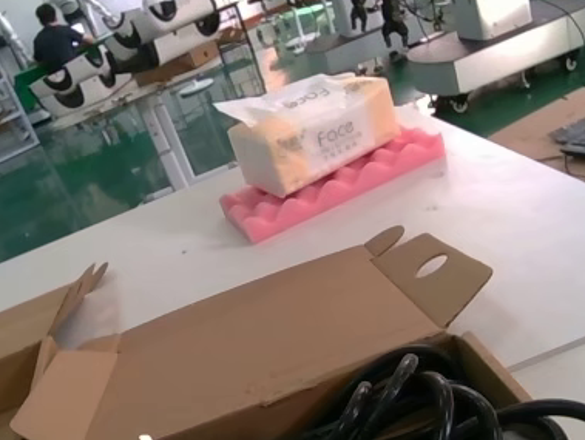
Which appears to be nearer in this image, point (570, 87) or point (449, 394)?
point (449, 394)

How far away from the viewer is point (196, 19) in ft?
6.363

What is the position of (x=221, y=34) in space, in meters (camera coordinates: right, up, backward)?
(-0.232, 0.590, -1.996)

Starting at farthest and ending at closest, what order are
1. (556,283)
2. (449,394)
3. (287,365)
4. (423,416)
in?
1. (556,283)
2. (287,365)
3. (423,416)
4. (449,394)

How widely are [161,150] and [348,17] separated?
69.85 inches

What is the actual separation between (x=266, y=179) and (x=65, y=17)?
6348mm

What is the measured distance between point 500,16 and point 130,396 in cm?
241.8

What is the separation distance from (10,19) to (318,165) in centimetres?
687.4

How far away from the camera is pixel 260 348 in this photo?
0.403 m

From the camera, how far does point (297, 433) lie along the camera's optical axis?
1.089 ft

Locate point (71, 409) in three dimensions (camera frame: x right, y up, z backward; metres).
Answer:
(-0.149, -0.128, -0.386)

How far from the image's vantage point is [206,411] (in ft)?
1.129

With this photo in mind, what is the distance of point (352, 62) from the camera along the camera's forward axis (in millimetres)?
3459

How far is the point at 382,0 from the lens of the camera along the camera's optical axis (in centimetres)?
234.3

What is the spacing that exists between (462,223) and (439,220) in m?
0.023

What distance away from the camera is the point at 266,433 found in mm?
333

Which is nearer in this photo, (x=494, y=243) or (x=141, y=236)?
(x=494, y=243)

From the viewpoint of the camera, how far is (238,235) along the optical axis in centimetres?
65.9

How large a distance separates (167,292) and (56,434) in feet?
0.802

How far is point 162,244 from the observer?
2.325 ft

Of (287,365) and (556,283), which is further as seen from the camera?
(556,283)

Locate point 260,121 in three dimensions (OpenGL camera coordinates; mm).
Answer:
(-35, 101, -641)

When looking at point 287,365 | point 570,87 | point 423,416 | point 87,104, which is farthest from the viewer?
point 570,87
